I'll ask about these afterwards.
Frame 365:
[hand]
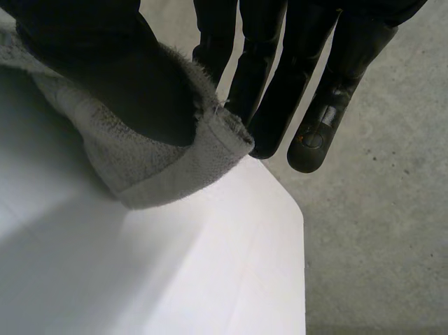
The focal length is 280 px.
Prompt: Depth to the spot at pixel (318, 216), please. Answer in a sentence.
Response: It's roughly 27.8 in from the lens.

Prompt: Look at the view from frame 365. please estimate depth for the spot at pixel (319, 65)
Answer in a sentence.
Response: Its depth is about 23.4 in.

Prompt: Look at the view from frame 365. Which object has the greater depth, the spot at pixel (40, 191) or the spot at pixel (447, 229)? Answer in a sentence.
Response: The spot at pixel (447, 229) is more distant.

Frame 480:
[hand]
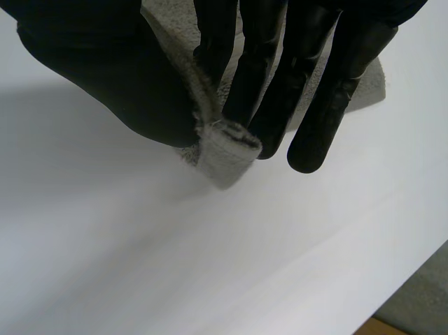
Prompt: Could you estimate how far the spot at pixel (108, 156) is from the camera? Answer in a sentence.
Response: The spot at pixel (108, 156) sits about 7.7 in away.

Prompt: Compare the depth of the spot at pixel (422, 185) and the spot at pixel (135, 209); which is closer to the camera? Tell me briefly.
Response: The spot at pixel (135, 209), by the look of it.

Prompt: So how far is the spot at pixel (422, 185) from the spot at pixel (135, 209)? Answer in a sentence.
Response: It's about 16.4 in.

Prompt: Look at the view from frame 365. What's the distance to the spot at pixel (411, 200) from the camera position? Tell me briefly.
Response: Somewhere near 24.9 in.

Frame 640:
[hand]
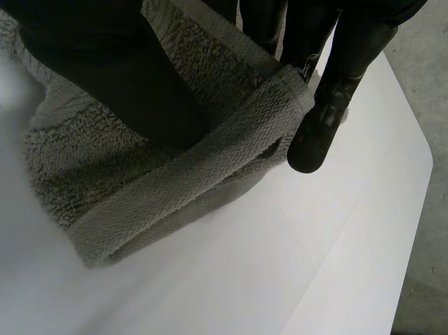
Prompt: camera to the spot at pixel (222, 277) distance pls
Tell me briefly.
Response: About 6.8 in from the camera.

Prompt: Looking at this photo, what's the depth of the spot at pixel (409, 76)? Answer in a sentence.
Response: I'd estimate 22.8 in.

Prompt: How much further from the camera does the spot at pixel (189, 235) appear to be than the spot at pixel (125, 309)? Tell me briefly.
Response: by 1.3 in

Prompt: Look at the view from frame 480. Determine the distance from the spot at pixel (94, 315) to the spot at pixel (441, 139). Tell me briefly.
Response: Roughly 20.6 in.

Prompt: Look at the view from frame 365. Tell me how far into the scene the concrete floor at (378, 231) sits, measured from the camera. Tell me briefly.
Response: Depth: 26.6 in.

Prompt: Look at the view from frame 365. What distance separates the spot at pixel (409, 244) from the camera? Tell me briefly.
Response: 26.2 in from the camera.

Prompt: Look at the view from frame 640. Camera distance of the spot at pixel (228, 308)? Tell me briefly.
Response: Around 6.7 in.

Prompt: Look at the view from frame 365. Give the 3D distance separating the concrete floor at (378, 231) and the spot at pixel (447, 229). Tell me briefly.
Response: 5.7 in or so.

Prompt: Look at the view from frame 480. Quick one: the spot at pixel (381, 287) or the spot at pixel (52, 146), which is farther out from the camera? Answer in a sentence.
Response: It's the spot at pixel (381, 287).

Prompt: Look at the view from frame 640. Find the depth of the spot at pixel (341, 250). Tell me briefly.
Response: 10.6 in.

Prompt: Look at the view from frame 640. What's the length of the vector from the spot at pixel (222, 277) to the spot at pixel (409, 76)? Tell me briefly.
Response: About 24.5 in, straight-line.

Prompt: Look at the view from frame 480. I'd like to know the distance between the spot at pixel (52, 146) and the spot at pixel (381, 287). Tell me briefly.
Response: Straight line: 16.0 in.

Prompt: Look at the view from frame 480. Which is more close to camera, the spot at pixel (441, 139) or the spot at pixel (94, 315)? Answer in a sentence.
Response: That's the spot at pixel (94, 315).

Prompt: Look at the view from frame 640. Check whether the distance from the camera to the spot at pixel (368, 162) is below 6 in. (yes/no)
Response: no

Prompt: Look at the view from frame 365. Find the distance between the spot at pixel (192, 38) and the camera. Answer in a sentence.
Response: It's about 25.6 in away.

